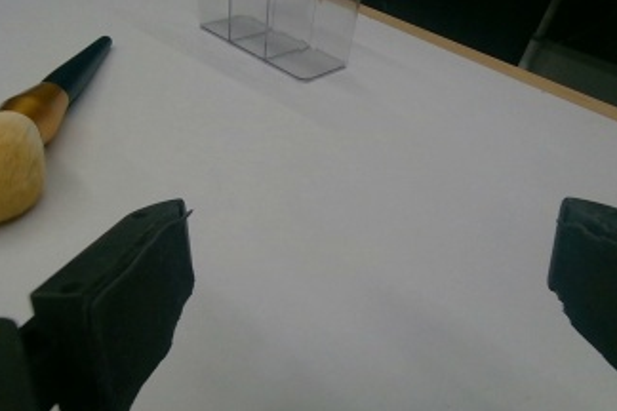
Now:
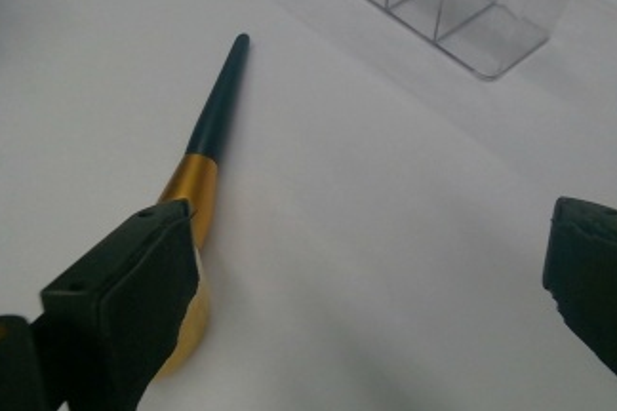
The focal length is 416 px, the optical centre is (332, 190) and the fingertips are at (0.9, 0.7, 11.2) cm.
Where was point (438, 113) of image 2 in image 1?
[267, 96]
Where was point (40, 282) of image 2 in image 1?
out of view
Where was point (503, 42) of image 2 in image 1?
[313, 63]
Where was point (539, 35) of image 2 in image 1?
[338, 63]
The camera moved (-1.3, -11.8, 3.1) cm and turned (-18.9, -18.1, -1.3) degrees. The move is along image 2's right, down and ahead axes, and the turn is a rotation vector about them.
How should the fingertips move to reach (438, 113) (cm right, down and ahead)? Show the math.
Match in image 1: (267, 96)
Lens distortion: small
With the camera's turn undone = (267, 96) rotated by (18.9, 18.1, 1.3) degrees = (405, -68)
Shift in y = -68 - 113 = -181 px
Pixels from centre = -68 - 190 = -258 px
Depth = (focal length · move down - pixels from centre · move ahead) / shift = (416 · (-11.8) - (-258) · 3.1) / (-181) = (-4908.8 - (-799.8)) / (-181) = -4109 / (-181) = 22.7 cm
Right of the camera = (x - centre x) · depth / focal length = (438 - 332) · 22.7 / 416 = 5.8 cm
Down from the camera = (y - centre y) · depth / focal length = (113 - 190) · 22.7 / 416 = -4.2 cm
Offset = (right, down, depth) - fingertips = (5.8, -4.2, 22.7) - (0.9, 0.7, 11.2) = (4.9, -4.9, 11.5) cm
Would the fingertips close on that exact spot? no
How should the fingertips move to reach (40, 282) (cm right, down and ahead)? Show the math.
Match in image 1: out of view, so can't triangulate
Depth ≈ 18.8 cm
Right of the camera = (x - centre x) · depth / focal length = (40 - 332) · 18.8 / 416 = -13.2 cm
Down from the camera = (y - centre y) · depth / focal length = (282 - 190) · 18.8 / 416 = 4.2 cm
Offset = (right, down, depth) - fingertips = (-13.2, 4.2, 18.8) - (0.9, 0.7, 11.2) = (-14.1, 3.5, 7.6) cm
Would the fingertips close on that exact spot? no
